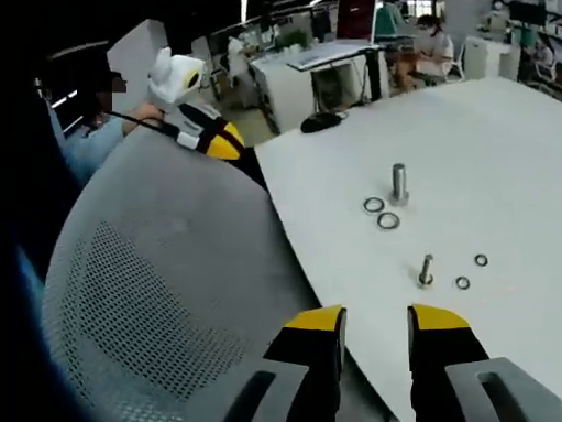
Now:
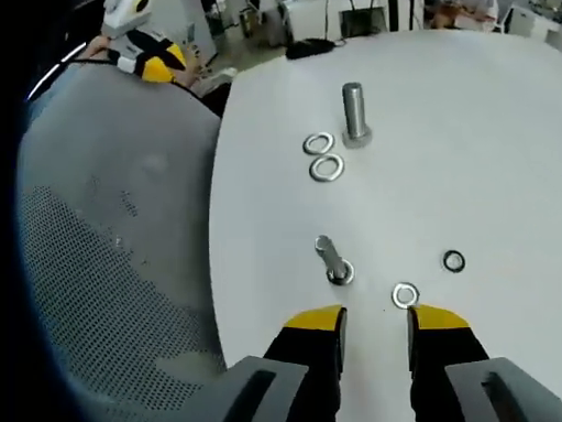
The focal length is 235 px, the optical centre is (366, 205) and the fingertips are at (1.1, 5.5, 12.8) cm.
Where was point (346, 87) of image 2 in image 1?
[395, 168]
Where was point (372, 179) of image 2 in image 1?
[420, 223]
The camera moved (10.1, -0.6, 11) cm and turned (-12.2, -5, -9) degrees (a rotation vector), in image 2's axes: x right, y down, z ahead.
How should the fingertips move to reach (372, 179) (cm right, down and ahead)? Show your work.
In image 1: (420, 223)
Lens distortion: small
Corrected for the turn = (420, 223) rotated by (12.2, 5, 9) degrees = (443, 183)
Shift in x = 443 - 372 = 71 px
Pixels from centre = 443 - 366 = 77 px
Depth = (focal length × move right - pixels from centre × move ahead) / shift = (235 × 10.1 - 77 × 11) / 71 = (2373.5 - 847) / 71 = 1526.5 / 71 = 21.5 cm
Right of the camera = (x - centre x) × depth / focal length = (372 - 366) × 21.5 / 235 = 0.5 cm
Down from the camera = (y - centre y) × depth / focal length = (179 - 205) × 21.5 / 235 = -2.4 cm
Offset = (right, down, depth) - fingertips = (0.5, -2.4, 21.5) - (1.1, 5.5, 12.8) = (-0.6, -7.9, 8.7) cm
Between the fingers? no
